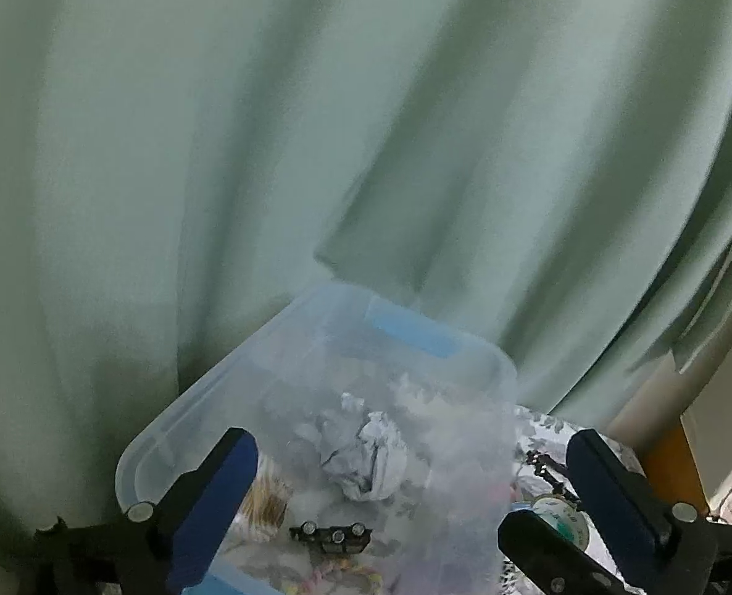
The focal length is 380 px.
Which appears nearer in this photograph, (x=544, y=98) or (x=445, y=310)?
(x=544, y=98)

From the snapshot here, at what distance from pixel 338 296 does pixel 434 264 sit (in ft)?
0.442

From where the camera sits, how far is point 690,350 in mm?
360

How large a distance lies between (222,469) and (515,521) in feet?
0.325

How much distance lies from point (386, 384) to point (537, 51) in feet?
1.311

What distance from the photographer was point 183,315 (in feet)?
1.443

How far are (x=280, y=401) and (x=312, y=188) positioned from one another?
0.819ft

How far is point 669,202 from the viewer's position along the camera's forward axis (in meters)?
0.320

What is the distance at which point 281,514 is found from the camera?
29.0 cm

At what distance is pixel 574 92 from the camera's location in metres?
0.326

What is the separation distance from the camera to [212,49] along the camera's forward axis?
0.859 ft

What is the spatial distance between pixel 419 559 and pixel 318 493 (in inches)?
4.78

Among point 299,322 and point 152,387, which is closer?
point 299,322

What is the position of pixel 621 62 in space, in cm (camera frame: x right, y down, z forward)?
(28.3, -28.3, 30.0)

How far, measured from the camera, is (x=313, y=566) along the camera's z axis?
0.274m

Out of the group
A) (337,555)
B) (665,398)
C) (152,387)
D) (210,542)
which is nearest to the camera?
(210,542)

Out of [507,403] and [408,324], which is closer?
[507,403]

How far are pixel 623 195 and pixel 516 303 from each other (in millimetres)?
207

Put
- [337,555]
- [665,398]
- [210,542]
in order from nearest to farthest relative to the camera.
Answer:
[210,542], [337,555], [665,398]

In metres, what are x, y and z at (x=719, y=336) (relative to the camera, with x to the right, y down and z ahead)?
(0.527, 0.049, 0.380)

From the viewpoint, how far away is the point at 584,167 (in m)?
0.385

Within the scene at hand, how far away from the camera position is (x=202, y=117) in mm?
309

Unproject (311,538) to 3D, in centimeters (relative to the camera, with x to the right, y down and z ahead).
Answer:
(-5.5, 21.3, 28.8)
